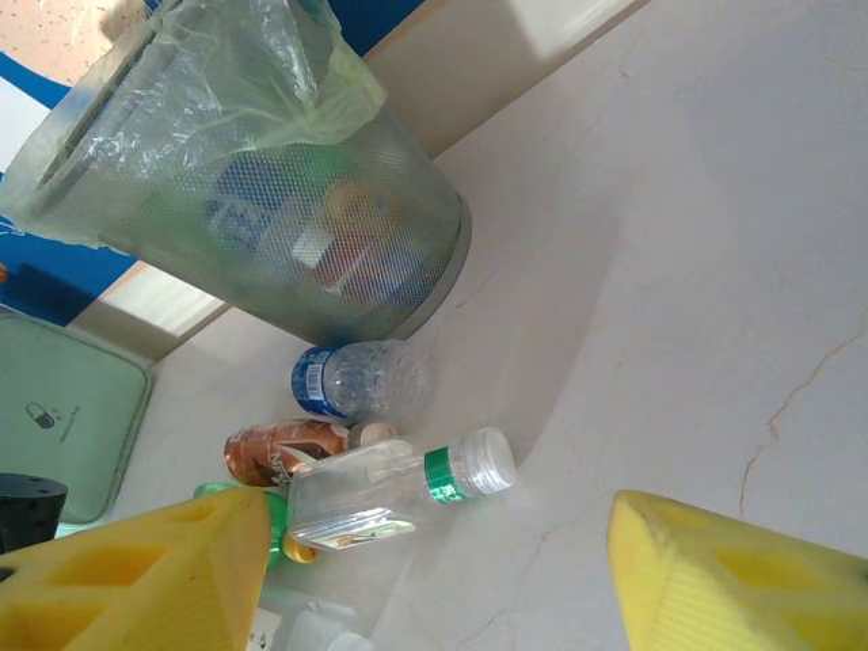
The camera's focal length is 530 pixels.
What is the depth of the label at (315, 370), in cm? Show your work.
Actual size ≈ 5.7 cm
Opposite edges: (313, 347), (319, 414)
Size in the image = √((319 - 313)² + (414 - 347)²) = 67 px
Depth = focal length · actual size / size in the image = 530 · 5.7 / 67 = 45.1 cm
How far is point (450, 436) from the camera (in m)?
0.402
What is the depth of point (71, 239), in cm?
37.4
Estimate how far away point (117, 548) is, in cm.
7.1
